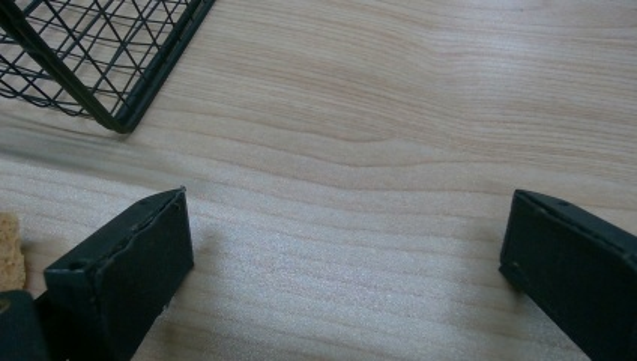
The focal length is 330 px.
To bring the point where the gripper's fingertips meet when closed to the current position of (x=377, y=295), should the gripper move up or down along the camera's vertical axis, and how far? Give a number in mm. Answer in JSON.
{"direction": "down", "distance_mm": 24}

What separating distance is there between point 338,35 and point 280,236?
91mm

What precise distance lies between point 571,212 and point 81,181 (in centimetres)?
13.9

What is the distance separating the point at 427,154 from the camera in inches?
4.41

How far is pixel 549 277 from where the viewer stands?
72mm

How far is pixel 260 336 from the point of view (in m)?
0.09

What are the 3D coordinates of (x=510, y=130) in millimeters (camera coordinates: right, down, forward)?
(69, -18, 117)

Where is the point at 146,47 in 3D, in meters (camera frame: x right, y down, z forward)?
(-0.071, -0.056, 0.135)

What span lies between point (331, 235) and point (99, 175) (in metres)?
0.08

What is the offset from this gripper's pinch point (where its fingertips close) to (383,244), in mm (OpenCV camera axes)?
(11, 11, -14)

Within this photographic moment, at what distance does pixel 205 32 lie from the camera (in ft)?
0.46

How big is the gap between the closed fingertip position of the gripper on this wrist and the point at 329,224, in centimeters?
1.4

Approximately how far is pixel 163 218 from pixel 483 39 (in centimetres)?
14.1

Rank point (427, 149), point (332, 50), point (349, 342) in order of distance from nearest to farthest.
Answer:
point (349, 342) < point (427, 149) < point (332, 50)

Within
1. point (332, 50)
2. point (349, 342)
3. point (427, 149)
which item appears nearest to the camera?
point (349, 342)

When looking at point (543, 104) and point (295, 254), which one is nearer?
point (295, 254)

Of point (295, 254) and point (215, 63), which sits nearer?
point (295, 254)

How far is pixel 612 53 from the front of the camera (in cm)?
13.4

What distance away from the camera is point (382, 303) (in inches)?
3.55

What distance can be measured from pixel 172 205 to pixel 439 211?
0.253ft

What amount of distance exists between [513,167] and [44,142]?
163mm

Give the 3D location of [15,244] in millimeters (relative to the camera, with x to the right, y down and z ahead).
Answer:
(-84, 18, 90)

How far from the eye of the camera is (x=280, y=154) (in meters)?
0.11

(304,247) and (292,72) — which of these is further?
(292,72)

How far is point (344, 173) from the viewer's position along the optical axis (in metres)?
0.11

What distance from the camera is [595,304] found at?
0.207 feet

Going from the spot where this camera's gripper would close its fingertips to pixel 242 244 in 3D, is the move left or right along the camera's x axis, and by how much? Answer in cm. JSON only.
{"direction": "left", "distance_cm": 3.1}
